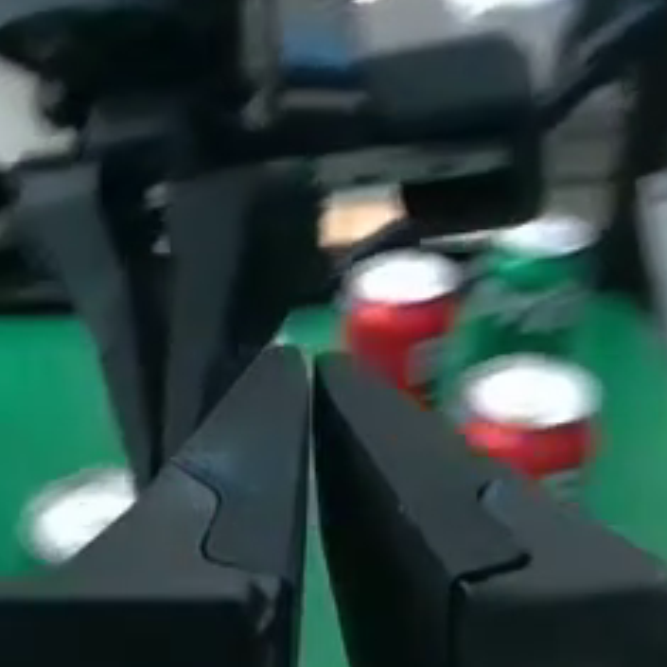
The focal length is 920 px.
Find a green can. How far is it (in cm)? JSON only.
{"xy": [535, 273], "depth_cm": 55.1}
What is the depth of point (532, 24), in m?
2.848
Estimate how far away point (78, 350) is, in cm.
66.4
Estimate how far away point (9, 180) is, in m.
0.257
